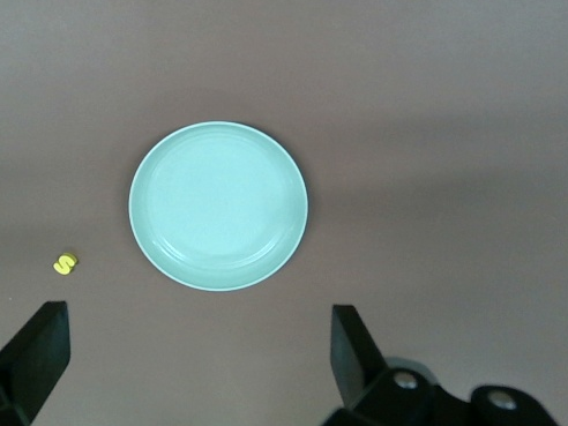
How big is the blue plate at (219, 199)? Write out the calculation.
Real size ≈ 19.6 cm
Edge pixels: (129, 206), (306, 206)
Size in the image = 306 - 129 = 177 px
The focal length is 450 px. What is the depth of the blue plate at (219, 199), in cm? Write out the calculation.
Depth = focal length × real size / size in the image = 450 × 19.6 / 177 = 49.8 cm
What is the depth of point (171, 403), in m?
0.580
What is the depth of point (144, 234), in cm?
50.7
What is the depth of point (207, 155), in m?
0.502
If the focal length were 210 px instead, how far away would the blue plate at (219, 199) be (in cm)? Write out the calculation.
Depth = focal length × real size / size in the image = 210 × 19.6 / 177 = 23.3 cm
